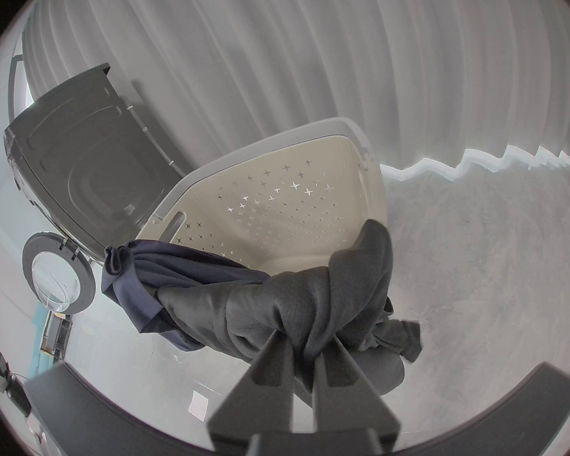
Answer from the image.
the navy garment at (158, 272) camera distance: 0.214 m
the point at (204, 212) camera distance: 0.392 m
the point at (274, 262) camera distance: 0.547 m
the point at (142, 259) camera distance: 0.226 m
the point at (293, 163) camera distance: 0.279 m
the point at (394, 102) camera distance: 0.386 m
